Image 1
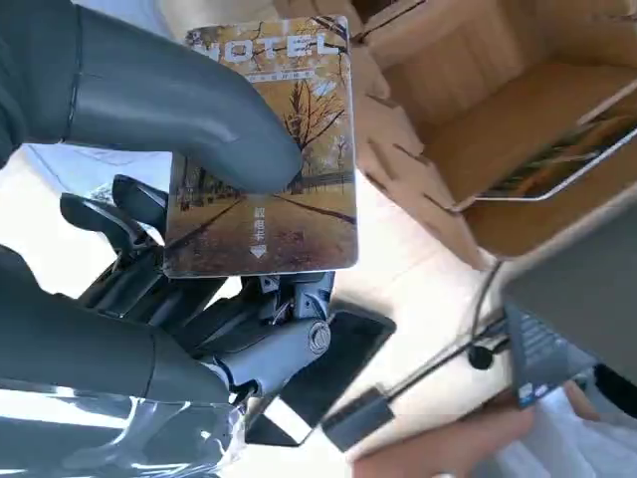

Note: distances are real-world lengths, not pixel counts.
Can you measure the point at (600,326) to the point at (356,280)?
approx. 195 mm
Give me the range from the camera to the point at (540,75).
approx. 224 mm
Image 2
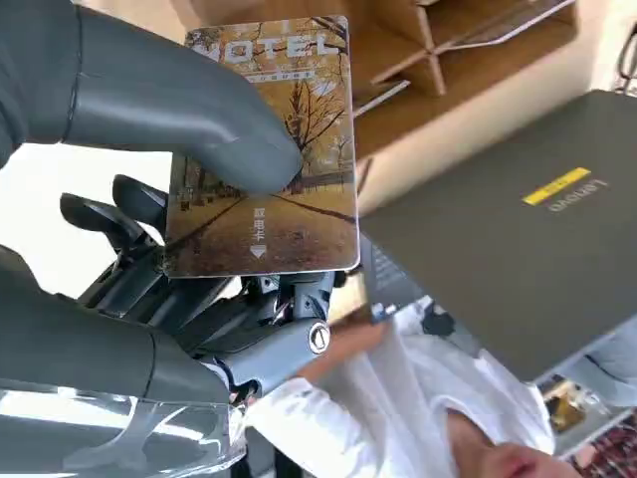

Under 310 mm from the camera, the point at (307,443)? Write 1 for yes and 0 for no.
0
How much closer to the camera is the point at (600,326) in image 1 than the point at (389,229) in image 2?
118 mm
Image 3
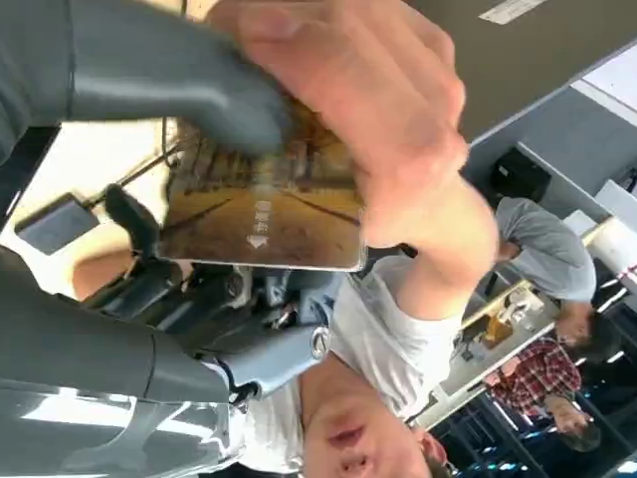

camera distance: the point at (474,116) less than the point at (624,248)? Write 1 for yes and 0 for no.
1
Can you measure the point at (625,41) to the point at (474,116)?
approx. 127 mm
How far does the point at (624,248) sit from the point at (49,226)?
approx. 3354 mm
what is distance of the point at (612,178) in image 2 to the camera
approx. 437 mm
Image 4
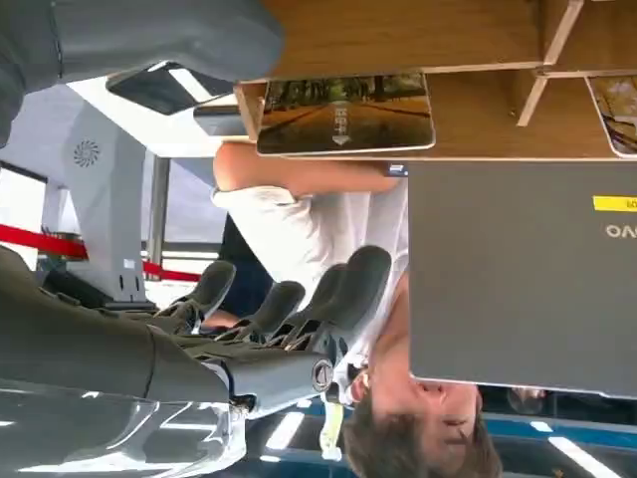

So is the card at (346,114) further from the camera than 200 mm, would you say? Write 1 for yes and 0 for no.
0
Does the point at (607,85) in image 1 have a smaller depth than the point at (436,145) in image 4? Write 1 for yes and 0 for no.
0
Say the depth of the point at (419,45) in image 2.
approx. 242 mm
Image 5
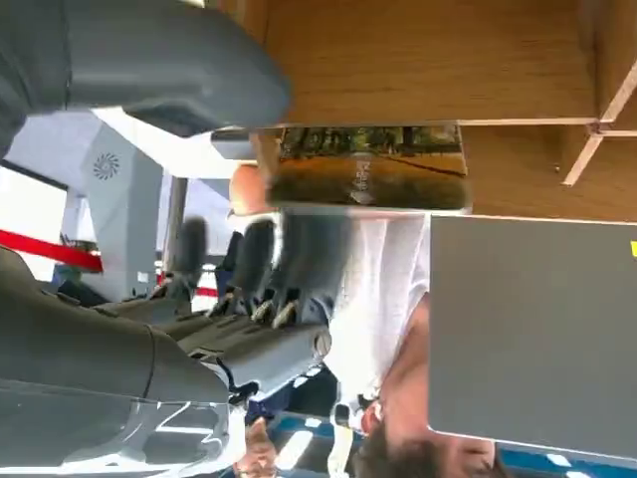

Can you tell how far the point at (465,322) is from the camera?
approx. 319 mm
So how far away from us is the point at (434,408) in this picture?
approx. 296 mm
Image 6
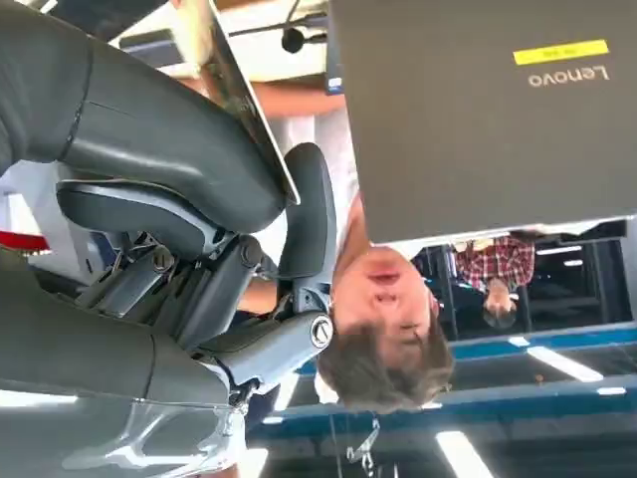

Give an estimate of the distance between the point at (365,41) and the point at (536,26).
approx. 145 mm
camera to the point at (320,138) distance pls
approx. 687 mm
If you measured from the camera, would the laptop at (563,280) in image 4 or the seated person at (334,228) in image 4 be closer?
the laptop
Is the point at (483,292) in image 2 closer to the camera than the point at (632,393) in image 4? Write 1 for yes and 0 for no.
0
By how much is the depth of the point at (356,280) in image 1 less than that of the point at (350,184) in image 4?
284 mm
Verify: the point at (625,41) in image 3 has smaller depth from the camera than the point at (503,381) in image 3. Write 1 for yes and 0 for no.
1
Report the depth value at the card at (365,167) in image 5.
approx. 126 mm
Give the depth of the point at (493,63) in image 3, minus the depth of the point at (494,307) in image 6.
-2776 mm
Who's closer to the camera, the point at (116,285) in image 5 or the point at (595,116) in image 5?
the point at (595,116) in image 5
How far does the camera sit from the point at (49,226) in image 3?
approx. 440 mm
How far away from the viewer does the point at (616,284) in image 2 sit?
approx. 349 mm
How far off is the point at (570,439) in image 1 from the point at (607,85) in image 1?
approx. 550 mm
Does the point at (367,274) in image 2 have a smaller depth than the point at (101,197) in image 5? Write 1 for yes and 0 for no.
1
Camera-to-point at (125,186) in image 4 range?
approx. 1310 mm
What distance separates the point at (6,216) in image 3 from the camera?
approx. 405 mm
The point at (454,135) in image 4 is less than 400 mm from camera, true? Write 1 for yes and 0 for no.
1
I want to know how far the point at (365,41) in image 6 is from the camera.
approx. 381 mm
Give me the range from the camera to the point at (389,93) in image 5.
approx. 134 mm
